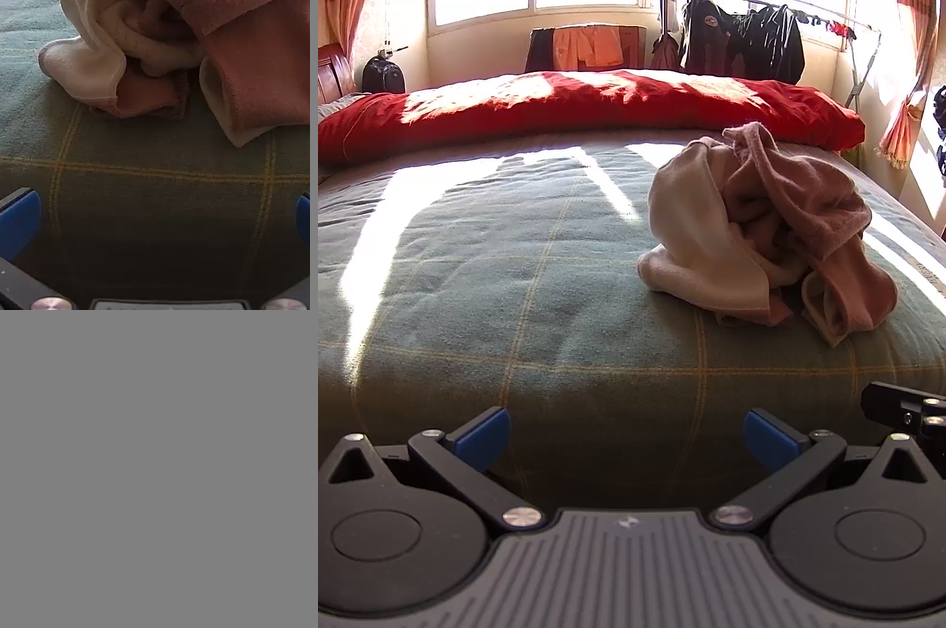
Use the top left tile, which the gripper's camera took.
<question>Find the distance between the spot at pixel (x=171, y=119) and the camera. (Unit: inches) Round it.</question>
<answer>around 12 in</answer>
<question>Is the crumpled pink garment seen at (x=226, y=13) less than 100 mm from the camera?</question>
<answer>no</answer>
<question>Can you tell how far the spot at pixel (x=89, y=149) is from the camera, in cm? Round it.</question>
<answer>around 31 cm</answer>
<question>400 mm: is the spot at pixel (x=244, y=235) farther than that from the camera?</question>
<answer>no</answer>
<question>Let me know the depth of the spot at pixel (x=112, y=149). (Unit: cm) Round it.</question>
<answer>around 31 cm</answer>
